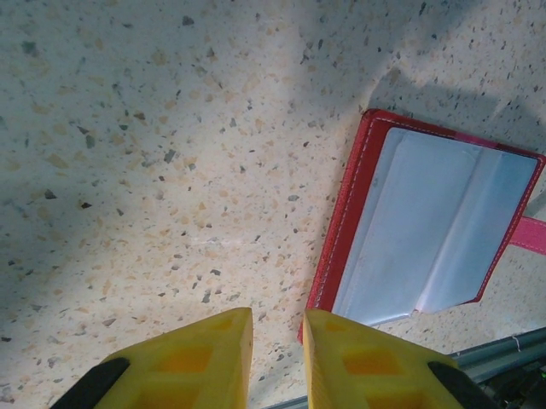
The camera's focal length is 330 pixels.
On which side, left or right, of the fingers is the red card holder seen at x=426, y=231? right
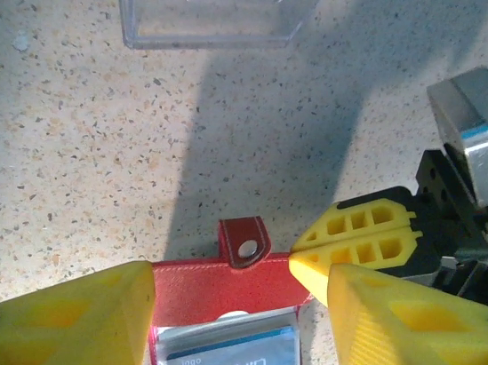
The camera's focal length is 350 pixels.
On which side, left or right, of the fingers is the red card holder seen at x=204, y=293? left
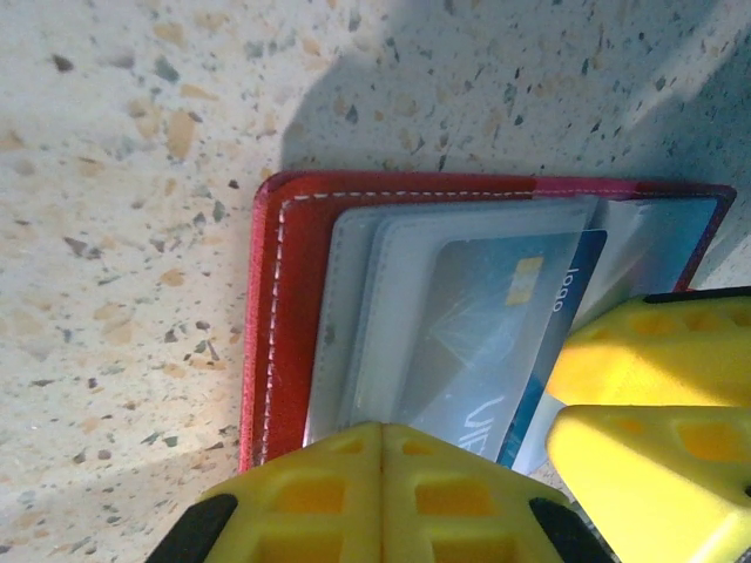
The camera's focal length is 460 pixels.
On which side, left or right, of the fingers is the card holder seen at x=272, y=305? left
